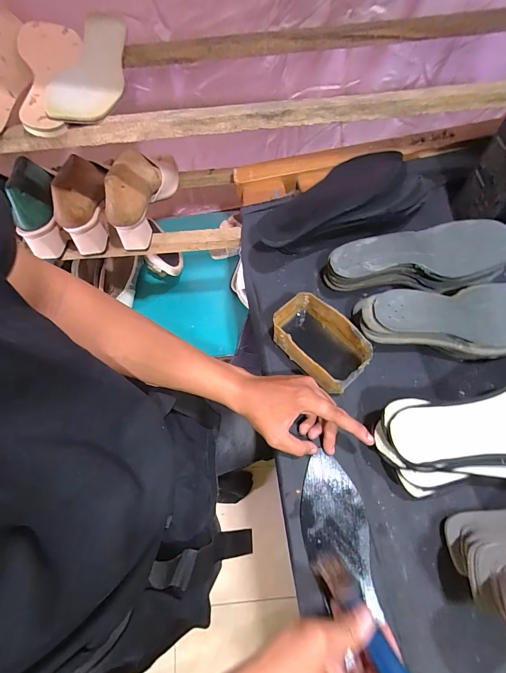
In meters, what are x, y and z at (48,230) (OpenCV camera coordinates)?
(-0.347, -0.179, 0.553)

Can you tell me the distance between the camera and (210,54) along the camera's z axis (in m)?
0.50

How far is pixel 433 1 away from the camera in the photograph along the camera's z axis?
667 millimetres

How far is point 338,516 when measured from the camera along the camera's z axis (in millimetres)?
385

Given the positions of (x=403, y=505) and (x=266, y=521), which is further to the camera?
(x=266, y=521)

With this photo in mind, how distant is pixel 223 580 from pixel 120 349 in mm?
986

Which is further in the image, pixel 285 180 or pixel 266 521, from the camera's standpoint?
pixel 266 521

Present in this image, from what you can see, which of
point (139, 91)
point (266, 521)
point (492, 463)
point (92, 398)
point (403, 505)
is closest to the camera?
point (92, 398)

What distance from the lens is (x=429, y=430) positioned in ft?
1.16

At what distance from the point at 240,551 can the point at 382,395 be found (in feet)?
1.10

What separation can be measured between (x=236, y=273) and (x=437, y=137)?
474 mm

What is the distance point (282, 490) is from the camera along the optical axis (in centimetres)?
40.5

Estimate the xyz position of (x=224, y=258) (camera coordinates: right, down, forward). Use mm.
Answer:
(-76, -205, 856)

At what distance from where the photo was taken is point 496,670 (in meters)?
0.32

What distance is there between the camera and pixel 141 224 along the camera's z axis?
55.4 cm

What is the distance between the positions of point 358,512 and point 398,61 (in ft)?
3.00

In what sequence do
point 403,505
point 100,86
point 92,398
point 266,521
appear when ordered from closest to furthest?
1. point 92,398
2. point 403,505
3. point 100,86
4. point 266,521

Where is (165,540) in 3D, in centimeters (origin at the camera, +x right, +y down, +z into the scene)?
(-9.3, 21.7, 34.6)

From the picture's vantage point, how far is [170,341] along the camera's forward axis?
0.38 m

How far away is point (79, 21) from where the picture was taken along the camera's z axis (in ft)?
2.24

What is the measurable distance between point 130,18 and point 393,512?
97.1 centimetres

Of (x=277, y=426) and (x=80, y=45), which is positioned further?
(x=80, y=45)

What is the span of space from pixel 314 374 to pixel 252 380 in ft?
0.26
